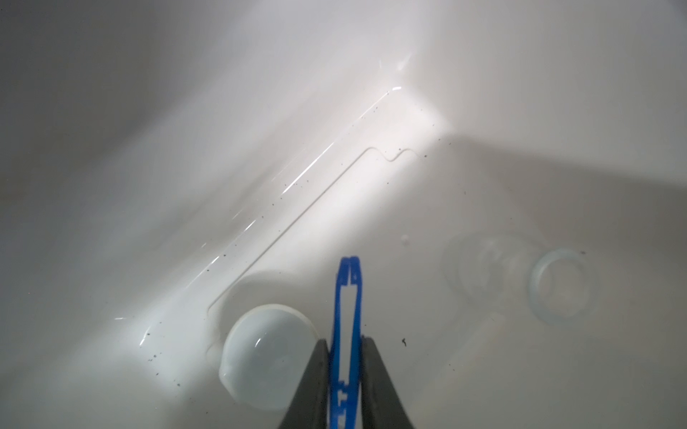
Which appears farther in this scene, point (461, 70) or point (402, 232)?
point (402, 232)

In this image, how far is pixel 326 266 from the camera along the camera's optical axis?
0.180m

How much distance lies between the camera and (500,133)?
0.158 m

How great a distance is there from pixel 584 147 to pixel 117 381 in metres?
0.317

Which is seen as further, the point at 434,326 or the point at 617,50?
the point at 434,326

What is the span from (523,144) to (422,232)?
0.083 meters

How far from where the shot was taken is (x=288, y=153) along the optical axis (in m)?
0.176

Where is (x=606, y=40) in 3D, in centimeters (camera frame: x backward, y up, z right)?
(-9.2, 6.2, 10.1)

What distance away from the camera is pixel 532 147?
0.147m

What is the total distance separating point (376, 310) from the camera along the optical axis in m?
0.183

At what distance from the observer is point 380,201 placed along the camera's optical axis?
0.606 ft

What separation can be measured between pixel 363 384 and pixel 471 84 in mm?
163

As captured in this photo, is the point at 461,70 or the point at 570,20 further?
the point at 461,70

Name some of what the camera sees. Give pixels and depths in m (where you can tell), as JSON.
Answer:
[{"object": "dark blue tweezers", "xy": [349, 297]}, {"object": "white ceramic dish", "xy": [265, 356], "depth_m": 0.159}]

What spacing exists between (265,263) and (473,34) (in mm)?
183

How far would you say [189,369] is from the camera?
173 mm

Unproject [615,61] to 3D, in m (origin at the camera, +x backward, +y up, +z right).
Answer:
(-0.094, 0.056, 0.106)

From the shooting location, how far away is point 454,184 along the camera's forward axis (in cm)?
19.0
